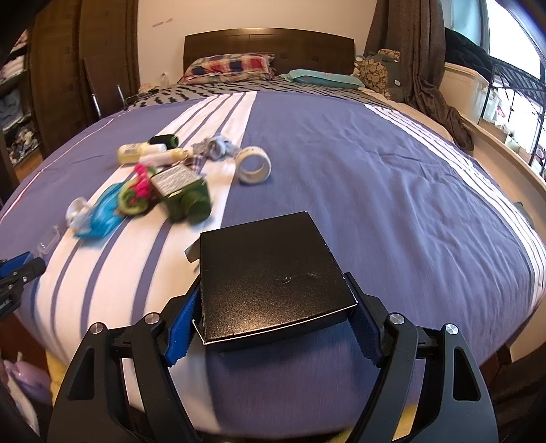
toward the tape roll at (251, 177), the camera-relative depth direction for the headboard at (296, 48): closer
The vertical direction in the picture that takes the headboard at (296, 48) to the tape roll is down.
